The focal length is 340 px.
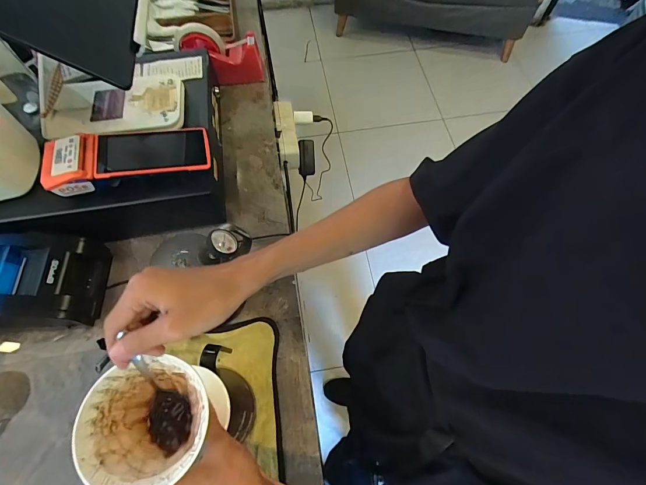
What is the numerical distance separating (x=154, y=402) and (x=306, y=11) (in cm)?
236.3

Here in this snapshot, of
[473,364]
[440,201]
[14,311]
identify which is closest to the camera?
[473,364]

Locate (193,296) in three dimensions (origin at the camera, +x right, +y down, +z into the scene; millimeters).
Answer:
(-110, 46, 285)

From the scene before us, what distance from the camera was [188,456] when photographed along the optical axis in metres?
0.288

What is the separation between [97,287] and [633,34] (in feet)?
2.106

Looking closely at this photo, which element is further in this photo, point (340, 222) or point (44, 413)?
point (44, 413)

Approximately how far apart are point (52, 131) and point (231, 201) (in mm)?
286

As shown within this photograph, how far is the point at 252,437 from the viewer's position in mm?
442

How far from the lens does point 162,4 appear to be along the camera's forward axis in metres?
0.773

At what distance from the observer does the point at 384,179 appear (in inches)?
94.20

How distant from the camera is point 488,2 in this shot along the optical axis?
1.859 m

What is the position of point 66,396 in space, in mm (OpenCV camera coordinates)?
(-359, 215, 468)

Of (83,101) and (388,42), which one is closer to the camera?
(83,101)

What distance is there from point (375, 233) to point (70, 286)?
431 mm

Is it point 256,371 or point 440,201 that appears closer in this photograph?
point 440,201

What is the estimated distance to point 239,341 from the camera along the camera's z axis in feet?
1.618

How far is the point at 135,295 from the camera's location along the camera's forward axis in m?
0.275

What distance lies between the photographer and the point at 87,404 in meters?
0.301

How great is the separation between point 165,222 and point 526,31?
8.106 ft

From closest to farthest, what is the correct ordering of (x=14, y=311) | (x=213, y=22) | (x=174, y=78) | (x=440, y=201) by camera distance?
(x=440, y=201), (x=14, y=311), (x=174, y=78), (x=213, y=22)

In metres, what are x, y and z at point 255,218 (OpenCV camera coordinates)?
(-0.120, -0.043, 0.593)

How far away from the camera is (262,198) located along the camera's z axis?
0.610 m

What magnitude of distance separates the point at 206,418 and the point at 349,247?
216 millimetres
